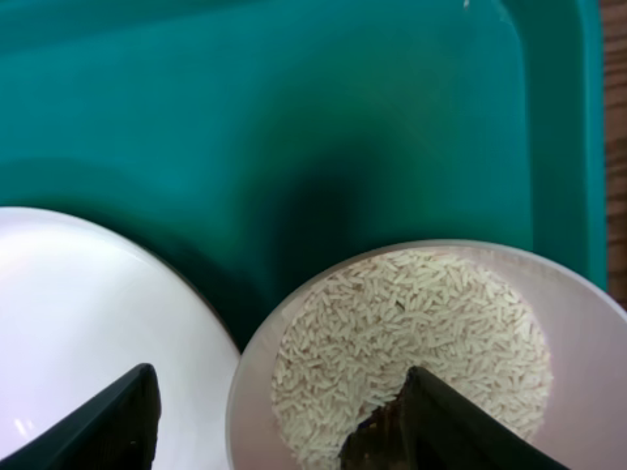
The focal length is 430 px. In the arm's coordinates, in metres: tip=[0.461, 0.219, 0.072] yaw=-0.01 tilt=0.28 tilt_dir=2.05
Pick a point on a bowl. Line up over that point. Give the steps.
Bowl: at (609, 430)
Going straight down, the gripper lands at: (298, 311)
Offset right in the picture ≈ 0.094 m
Offset up in the picture ≈ -0.027 m
Picture right, in the arm's axes = (cos(yaw), sin(yaw)) = (cos(-0.01), sin(-0.01)) = (1.000, -0.010)
Picture up, in the arm's axes = (-sin(yaw), cos(yaw)) = (0.010, 1.000)
Move = offset right * picture right + offset up * picture up = 0.094 * (1.000, -0.010) + (-0.027) * (0.010, 1.000) = (0.094, -0.028) m
New position = tip + move = (0.461, 0.219) + (0.094, -0.028) = (0.555, 0.191) m
Length of the move = sqrt(0.094^2 + (-0.028)^2) = 0.098 m
Lined up already (within 0.02 m)? 0.098 >= 0.02, so no
